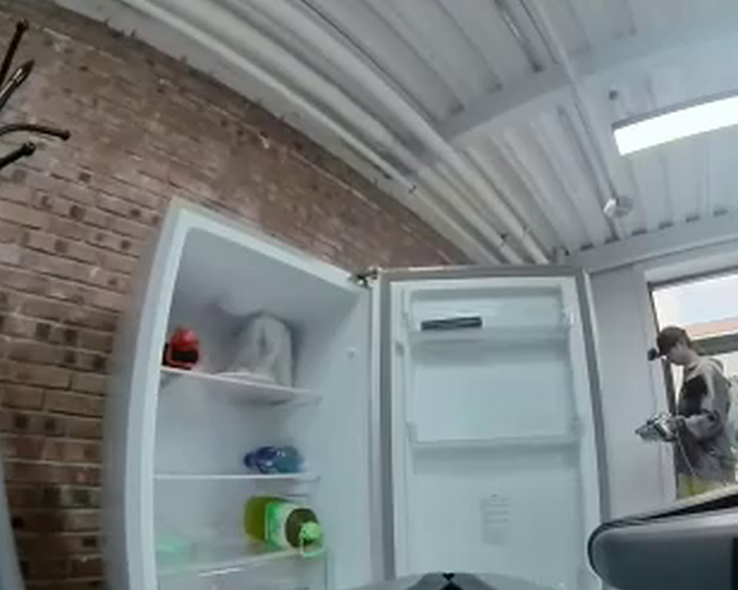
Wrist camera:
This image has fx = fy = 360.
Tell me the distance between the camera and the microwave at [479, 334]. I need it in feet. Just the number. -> Not in view.
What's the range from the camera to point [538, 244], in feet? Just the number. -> 9.7
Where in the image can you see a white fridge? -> [254, 457]
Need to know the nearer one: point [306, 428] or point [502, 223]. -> point [306, 428]
